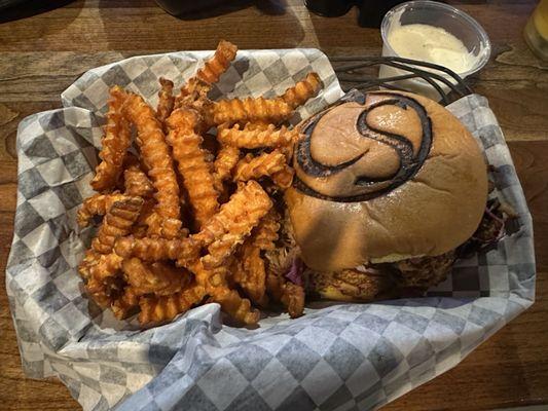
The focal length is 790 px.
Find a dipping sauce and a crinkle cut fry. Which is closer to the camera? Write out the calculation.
Dipping sauce: at (431, 46), depth ≈ 57.3 cm
Crinkle cut fry: at (156, 163), depth ≈ 42.2 cm
Compare the depths: 42.2 < 57.3
Closer: crinkle cut fry
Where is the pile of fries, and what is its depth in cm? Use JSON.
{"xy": [191, 199], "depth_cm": 42.7}
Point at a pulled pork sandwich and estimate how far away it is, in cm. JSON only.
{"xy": [385, 198], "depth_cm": 41.9}
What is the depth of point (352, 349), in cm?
38.1
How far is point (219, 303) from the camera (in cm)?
41.7
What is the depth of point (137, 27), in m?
0.637
